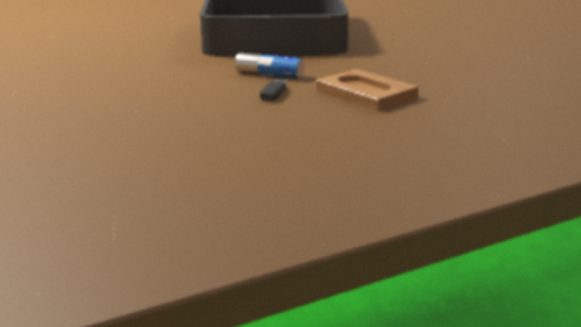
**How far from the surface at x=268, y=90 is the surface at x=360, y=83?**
roughly 3.8 inches

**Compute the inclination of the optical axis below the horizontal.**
roughly 23 deg

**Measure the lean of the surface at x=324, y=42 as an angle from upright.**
roughly 0 deg

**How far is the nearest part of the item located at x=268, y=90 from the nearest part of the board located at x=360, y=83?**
roughly 1.2 inches

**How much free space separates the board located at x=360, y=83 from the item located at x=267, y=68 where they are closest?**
roughly 1.5 inches

